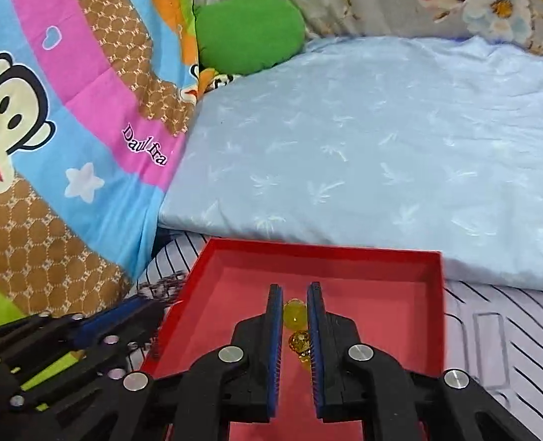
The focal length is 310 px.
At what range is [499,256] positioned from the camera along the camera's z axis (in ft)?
0.779

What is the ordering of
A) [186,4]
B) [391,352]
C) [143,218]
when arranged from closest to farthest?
[391,352], [143,218], [186,4]

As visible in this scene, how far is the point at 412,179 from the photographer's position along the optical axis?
34.5cm

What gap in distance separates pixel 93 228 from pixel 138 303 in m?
0.290

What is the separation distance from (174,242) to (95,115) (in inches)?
10.18

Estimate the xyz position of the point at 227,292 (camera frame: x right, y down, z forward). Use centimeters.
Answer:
(-4.9, 8.0, 33.6)

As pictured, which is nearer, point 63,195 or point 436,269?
point 436,269

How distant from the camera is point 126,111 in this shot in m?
0.480

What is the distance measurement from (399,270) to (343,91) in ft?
1.412

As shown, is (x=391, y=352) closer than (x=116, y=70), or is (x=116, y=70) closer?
(x=391, y=352)

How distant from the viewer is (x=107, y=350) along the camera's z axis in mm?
126

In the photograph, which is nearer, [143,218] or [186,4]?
[143,218]

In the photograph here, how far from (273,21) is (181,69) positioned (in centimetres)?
35.2

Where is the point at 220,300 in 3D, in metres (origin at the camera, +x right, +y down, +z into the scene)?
(-0.057, 0.088, 0.330)

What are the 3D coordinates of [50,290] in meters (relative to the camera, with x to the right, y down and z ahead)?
(-0.309, 0.097, 0.341)

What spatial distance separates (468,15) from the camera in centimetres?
60.9

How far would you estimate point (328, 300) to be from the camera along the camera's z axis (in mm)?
298

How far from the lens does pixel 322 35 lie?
874mm

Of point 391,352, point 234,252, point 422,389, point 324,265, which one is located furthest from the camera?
point 234,252

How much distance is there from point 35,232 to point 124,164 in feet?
0.628

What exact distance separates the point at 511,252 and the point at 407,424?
0.917 ft

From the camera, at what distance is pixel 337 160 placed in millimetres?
406

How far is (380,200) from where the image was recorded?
0.334 meters
